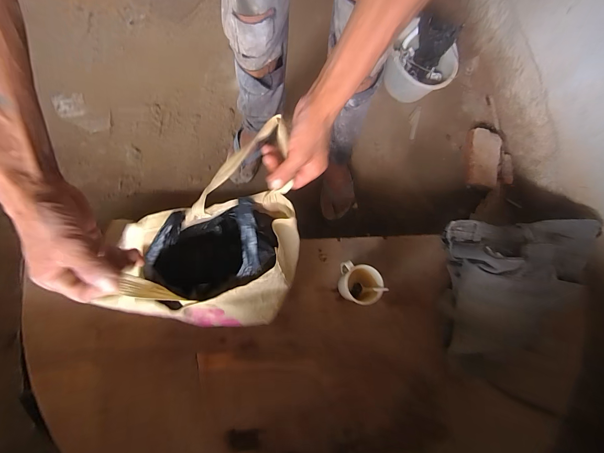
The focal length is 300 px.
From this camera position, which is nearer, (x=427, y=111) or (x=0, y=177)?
(x=0, y=177)

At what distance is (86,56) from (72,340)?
1.002 meters

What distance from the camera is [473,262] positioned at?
70.2 centimetres

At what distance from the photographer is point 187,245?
22.53 inches

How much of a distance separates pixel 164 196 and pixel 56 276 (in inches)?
29.42

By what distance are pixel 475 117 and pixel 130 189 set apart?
4.119 ft

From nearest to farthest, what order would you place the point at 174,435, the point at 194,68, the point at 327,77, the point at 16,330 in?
the point at 327,77 → the point at 174,435 → the point at 16,330 → the point at 194,68

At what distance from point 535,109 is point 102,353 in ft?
4.542

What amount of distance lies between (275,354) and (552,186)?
38.00 inches

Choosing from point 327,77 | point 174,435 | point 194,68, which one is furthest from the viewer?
point 194,68

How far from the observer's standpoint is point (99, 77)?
1071 millimetres

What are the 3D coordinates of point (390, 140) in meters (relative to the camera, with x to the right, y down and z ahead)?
(0.321, -0.313, 1.075)

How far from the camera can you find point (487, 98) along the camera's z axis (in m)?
1.116

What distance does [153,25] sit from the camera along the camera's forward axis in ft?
3.732

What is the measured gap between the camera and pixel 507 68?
3.395 ft

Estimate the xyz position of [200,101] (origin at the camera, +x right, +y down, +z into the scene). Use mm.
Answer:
(-364, -451, 1075)

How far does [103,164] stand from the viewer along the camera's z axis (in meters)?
0.991

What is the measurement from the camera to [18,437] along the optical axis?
786 mm

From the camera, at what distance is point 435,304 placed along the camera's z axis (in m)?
0.761

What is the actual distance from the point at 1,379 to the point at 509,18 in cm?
188.6

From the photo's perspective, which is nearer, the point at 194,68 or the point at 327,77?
the point at 327,77

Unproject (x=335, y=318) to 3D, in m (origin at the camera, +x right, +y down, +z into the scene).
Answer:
(0.084, 0.227, 0.741)

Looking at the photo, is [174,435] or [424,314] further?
[424,314]
